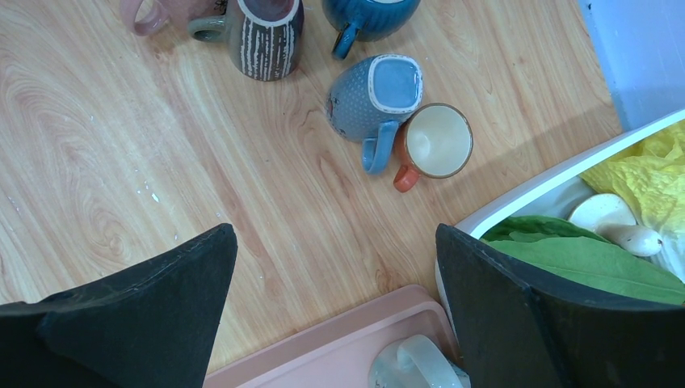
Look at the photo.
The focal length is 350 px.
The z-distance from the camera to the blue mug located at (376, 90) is 24.8 cm.
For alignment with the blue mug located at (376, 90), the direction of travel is right.
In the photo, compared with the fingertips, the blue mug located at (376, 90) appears higher.
